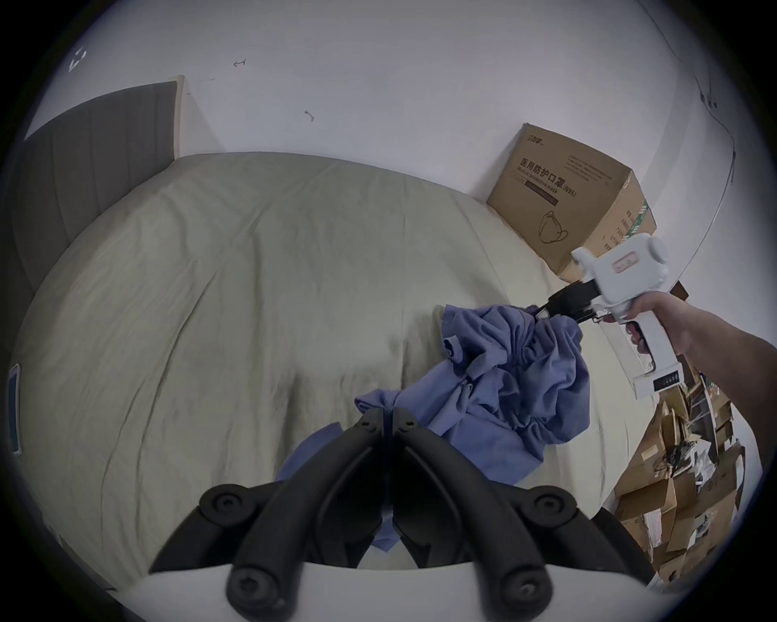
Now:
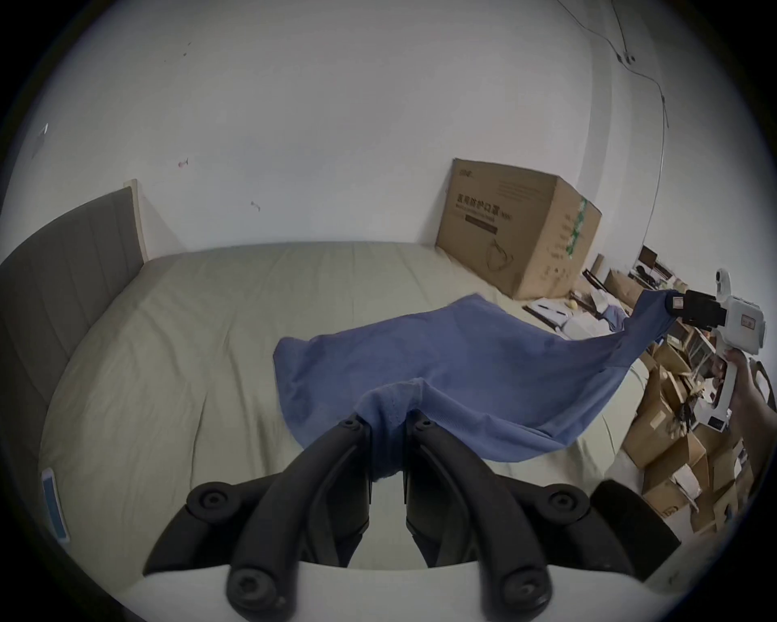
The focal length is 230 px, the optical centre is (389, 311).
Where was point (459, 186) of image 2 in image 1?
[525, 150]
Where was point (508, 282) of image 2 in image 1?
[557, 258]
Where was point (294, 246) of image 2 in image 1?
[342, 163]
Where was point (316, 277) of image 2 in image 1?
[365, 191]
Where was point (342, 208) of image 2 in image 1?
[401, 138]
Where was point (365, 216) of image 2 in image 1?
[423, 152]
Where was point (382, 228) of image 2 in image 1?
[437, 170]
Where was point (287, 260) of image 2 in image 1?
[335, 172]
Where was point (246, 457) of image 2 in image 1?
[244, 356]
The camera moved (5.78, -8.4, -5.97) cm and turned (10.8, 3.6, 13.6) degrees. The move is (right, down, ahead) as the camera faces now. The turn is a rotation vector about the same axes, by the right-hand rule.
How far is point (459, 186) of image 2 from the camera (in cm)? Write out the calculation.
In image 1: (525, 150)
Lens distortion: too large to triangulate
Estimated depth ~ 100.7 cm
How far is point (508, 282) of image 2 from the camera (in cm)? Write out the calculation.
In image 1: (557, 258)
Lens distortion: too large to triangulate
Estimated depth ~ 81.7 cm
